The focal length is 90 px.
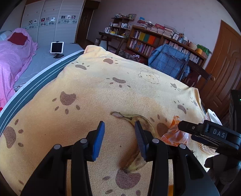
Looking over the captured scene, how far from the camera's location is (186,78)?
0.983m

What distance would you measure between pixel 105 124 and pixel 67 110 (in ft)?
0.266

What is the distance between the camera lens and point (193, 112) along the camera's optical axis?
0.285 meters

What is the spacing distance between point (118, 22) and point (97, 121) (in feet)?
9.778

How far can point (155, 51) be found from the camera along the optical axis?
3.941 ft

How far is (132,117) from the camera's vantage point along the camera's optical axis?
0.187m

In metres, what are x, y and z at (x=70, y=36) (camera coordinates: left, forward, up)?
(1.753, 2.406, 2.278)

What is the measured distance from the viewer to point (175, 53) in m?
0.999

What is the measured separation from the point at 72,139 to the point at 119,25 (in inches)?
113.01

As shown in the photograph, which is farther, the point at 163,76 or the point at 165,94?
the point at 163,76

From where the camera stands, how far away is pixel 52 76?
23.4cm

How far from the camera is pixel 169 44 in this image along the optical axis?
1.189 metres

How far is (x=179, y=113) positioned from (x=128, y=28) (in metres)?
2.435

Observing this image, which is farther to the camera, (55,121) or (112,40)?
(112,40)

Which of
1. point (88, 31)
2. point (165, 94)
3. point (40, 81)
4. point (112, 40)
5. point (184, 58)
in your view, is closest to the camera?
point (40, 81)

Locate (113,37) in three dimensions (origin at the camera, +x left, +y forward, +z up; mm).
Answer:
(153, 1829, 1447)

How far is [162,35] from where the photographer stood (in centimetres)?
115.7
